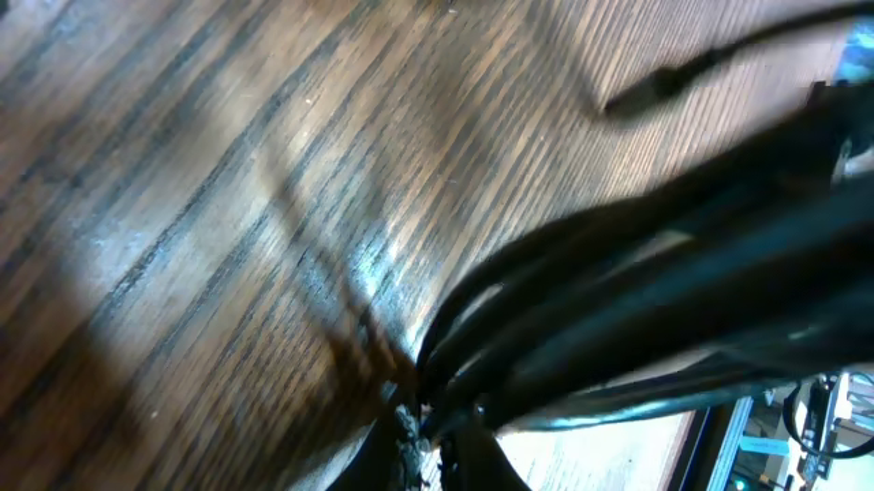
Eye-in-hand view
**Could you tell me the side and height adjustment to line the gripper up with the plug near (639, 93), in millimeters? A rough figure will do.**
right: 69 millimetres and up: 53 millimetres

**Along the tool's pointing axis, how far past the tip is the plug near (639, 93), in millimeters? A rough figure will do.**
about 86 millimetres

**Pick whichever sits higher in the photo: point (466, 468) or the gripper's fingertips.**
the gripper's fingertips

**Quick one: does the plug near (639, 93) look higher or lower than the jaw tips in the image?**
higher

